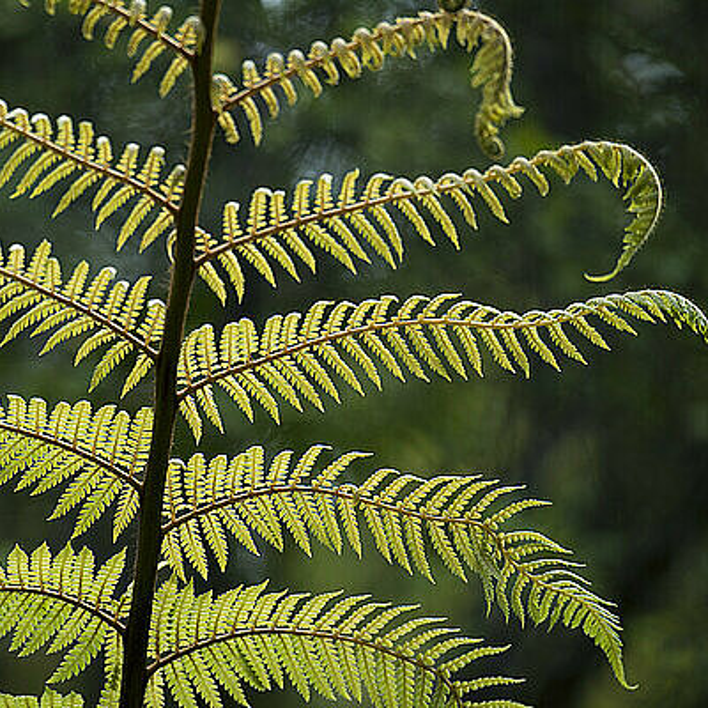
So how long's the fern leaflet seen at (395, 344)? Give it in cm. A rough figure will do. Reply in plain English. Roughly 31 cm.
